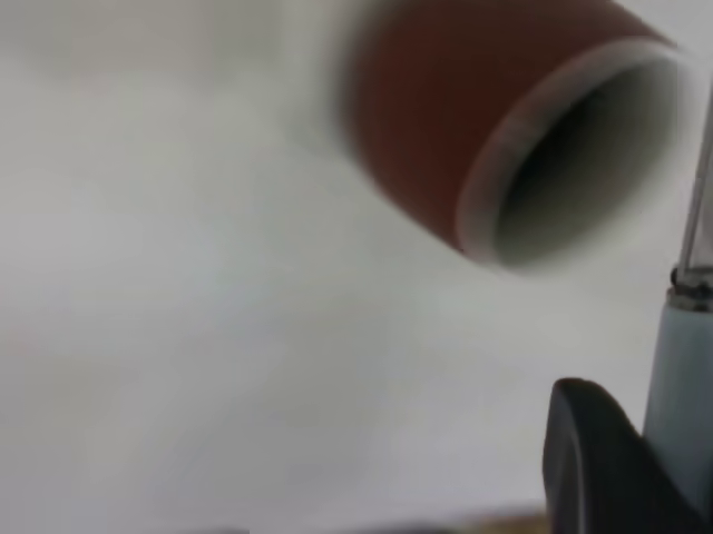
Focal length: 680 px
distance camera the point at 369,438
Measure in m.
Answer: That's 0.434 m.
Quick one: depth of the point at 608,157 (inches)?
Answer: Around 9.1 in.
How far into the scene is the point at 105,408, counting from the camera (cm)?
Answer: The point at 105,408 sits about 31.4 cm away.
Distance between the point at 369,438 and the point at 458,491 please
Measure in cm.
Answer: That's roughly 13.7 cm.
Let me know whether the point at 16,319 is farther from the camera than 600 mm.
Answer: no
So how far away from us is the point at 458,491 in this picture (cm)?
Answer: The point at 458,491 sits about 53.3 cm away.
